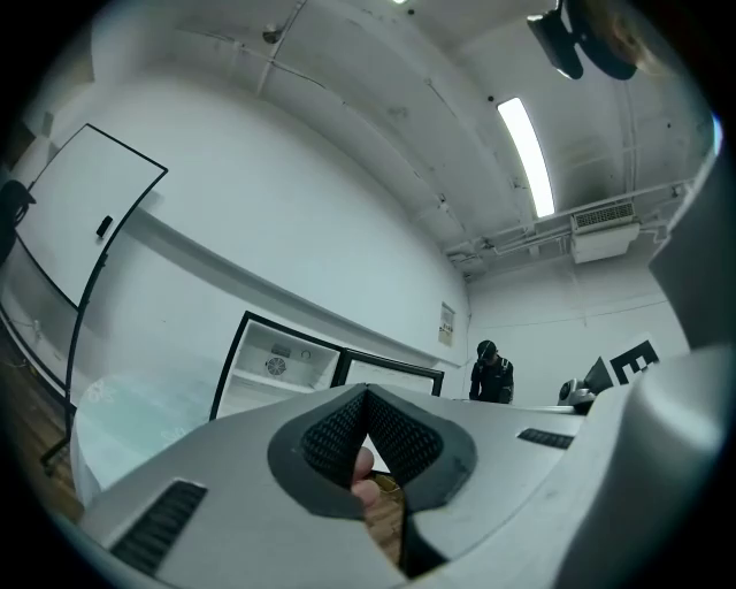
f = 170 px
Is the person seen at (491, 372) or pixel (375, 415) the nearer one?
Pixel (375, 415)
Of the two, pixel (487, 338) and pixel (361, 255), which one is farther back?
Pixel (487, 338)
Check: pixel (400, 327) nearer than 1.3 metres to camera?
Nope
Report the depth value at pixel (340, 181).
1.45 metres
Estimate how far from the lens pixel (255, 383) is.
0.63 metres
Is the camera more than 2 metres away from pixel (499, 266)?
Yep
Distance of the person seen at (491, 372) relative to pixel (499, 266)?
2.03 metres
